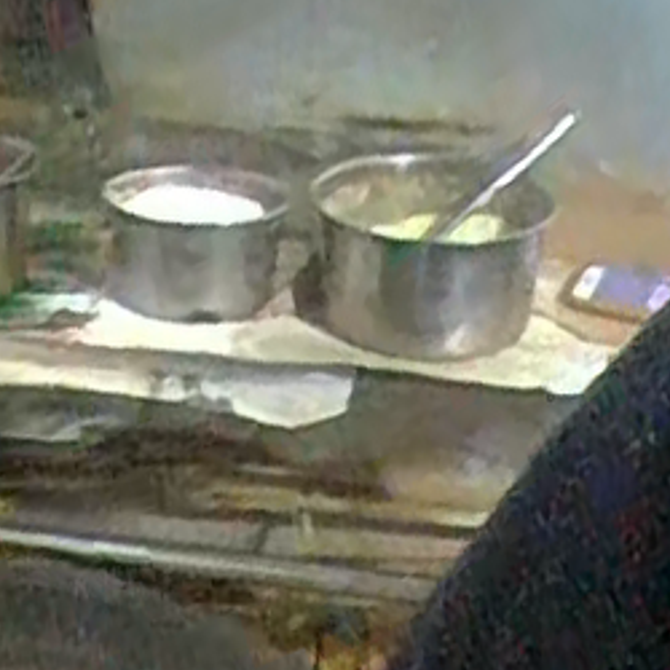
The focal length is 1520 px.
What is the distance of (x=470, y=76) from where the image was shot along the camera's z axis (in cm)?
123.0

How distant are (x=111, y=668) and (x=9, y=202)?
333 millimetres

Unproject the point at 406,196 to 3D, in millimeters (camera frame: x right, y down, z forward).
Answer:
(51, -100, 1130)

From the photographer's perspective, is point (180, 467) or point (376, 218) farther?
point (180, 467)

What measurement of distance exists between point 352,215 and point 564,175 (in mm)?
159

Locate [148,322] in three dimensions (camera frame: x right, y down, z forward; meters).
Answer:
(-0.128, -0.008, 1.043)

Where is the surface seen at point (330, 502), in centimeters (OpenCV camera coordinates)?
(-0.3, 14.4, 130.6)

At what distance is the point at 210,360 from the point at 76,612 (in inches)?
8.04

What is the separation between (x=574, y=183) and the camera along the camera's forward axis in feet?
3.718

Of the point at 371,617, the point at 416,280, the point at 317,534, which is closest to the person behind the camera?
the point at 416,280

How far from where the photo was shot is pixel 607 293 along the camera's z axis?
1148 millimetres

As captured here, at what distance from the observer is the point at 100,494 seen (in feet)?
4.160

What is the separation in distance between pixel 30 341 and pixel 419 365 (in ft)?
0.884

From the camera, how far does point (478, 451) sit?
1.310 meters

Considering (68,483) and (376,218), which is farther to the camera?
(68,483)

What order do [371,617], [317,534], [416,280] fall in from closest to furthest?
[416,280]
[371,617]
[317,534]

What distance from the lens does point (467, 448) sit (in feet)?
4.299

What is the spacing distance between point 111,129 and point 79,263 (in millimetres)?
115

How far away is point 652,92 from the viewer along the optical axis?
1.146 m

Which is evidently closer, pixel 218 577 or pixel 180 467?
pixel 218 577

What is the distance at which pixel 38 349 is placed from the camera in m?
1.045

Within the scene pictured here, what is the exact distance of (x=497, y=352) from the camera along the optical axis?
105.9 cm

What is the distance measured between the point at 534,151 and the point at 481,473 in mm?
298
